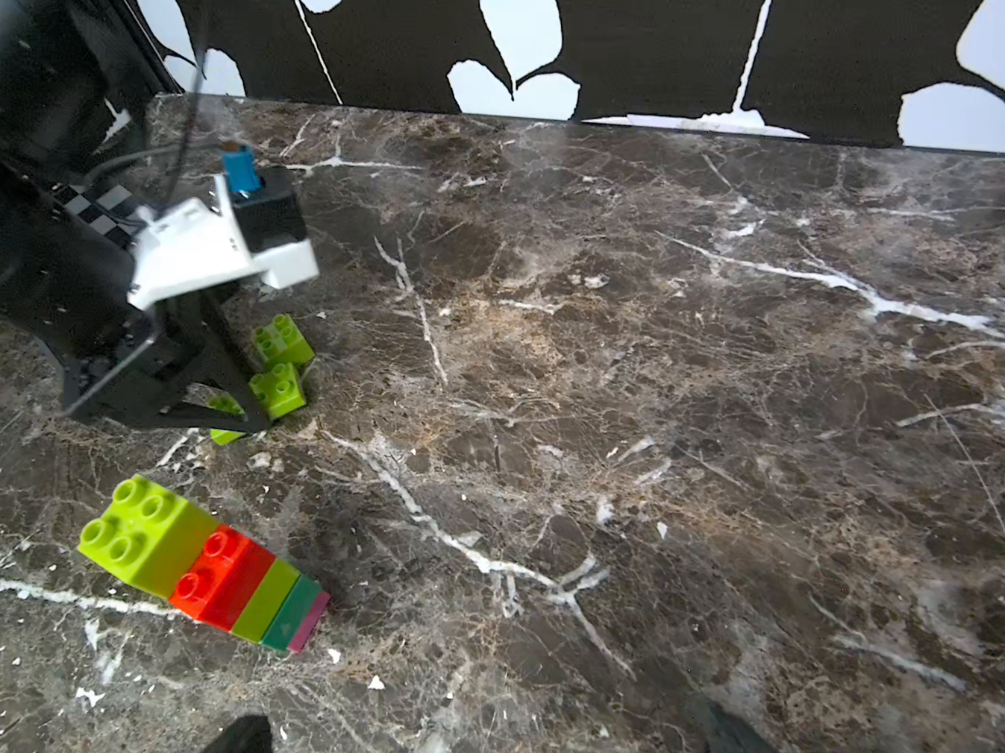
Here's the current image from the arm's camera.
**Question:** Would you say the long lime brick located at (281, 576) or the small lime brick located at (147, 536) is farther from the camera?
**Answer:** the long lime brick

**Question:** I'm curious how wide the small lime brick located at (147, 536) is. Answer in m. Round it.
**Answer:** 0.04 m

